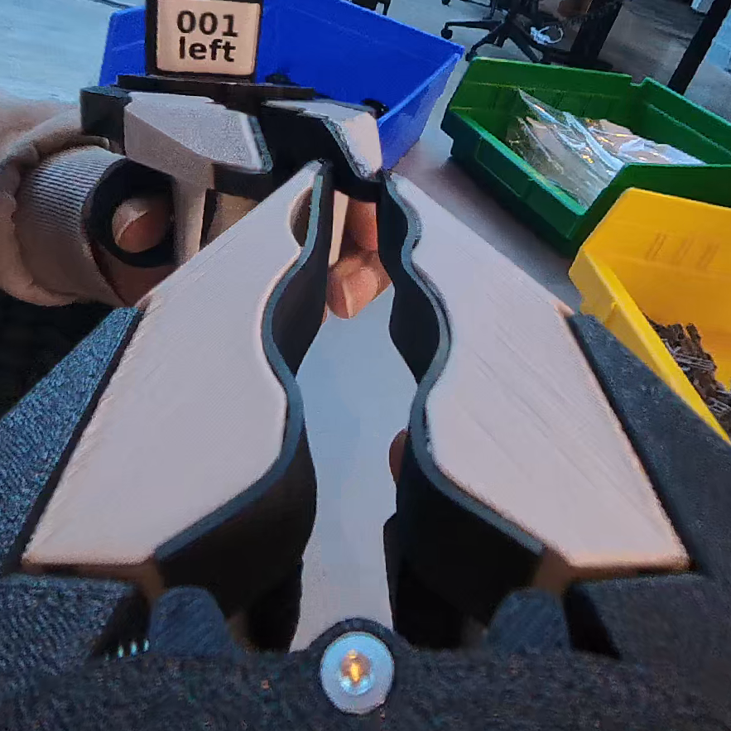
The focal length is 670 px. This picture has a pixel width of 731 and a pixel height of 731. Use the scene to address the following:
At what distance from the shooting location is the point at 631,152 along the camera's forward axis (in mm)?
685

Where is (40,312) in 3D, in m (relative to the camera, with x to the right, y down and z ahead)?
(-0.164, -0.030, 0.339)

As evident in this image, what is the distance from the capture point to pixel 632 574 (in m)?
0.068

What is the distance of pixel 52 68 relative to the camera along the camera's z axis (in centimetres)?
211.2

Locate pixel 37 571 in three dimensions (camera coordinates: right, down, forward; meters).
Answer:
(-0.031, 0.018, 0.068)

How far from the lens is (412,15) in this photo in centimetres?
387.5

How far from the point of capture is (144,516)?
7.1 centimetres

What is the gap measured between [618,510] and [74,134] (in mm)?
303

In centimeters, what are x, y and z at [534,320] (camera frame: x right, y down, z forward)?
(2.4, -0.7, 9.4)

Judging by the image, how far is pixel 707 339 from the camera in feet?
1.753

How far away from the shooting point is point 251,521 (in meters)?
0.072

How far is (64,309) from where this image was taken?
34.4cm

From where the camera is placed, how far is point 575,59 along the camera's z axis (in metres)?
3.954

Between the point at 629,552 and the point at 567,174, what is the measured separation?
60.1 cm
